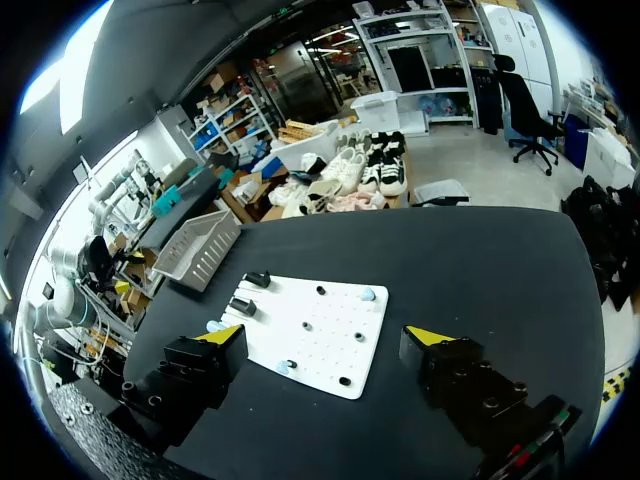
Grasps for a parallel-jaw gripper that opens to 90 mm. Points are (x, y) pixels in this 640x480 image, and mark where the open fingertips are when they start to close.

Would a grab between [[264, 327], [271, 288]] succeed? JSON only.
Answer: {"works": false, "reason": "slips"}

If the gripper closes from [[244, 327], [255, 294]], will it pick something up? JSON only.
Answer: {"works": true}

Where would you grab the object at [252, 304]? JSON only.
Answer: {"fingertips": [[242, 328], [251, 292]]}

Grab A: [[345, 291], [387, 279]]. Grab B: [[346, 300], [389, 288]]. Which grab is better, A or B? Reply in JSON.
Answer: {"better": "B", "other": "misses"}

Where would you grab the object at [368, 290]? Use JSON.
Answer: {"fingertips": [[361, 290], [377, 305]]}

